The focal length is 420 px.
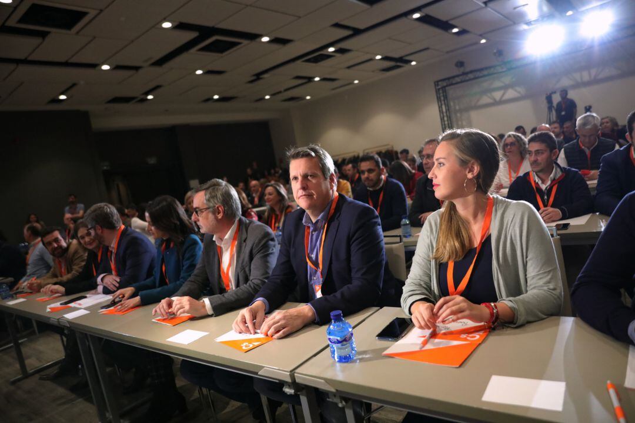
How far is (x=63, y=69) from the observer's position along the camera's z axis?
6.80 m

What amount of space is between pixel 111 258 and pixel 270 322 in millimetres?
2352

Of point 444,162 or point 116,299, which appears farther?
point 116,299

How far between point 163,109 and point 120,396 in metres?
9.61

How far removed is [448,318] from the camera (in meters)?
1.36

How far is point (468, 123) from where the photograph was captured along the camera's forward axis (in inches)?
461

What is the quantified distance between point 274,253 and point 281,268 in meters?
0.28

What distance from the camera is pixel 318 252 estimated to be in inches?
82.8

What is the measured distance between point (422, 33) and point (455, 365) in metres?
8.55

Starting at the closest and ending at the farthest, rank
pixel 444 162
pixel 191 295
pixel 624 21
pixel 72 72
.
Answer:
1. pixel 444 162
2. pixel 191 295
3. pixel 72 72
4. pixel 624 21

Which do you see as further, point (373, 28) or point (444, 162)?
point (373, 28)

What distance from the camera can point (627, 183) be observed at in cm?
296

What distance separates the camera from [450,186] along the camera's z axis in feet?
5.29

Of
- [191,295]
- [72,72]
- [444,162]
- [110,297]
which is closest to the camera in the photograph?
[444,162]

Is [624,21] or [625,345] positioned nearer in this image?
[625,345]

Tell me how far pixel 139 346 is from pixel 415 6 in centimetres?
670

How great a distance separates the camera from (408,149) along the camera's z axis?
12781 mm

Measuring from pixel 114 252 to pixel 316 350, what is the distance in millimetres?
2495

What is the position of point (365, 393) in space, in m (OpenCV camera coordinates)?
(0.13, 0.51, 1.17)

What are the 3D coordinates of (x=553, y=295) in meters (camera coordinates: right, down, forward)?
(0.81, 0.29, 1.43)

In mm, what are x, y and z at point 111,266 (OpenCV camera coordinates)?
(-1723, 457, 3502)

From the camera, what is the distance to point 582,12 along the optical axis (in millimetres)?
8891

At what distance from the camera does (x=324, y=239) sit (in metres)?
2.06
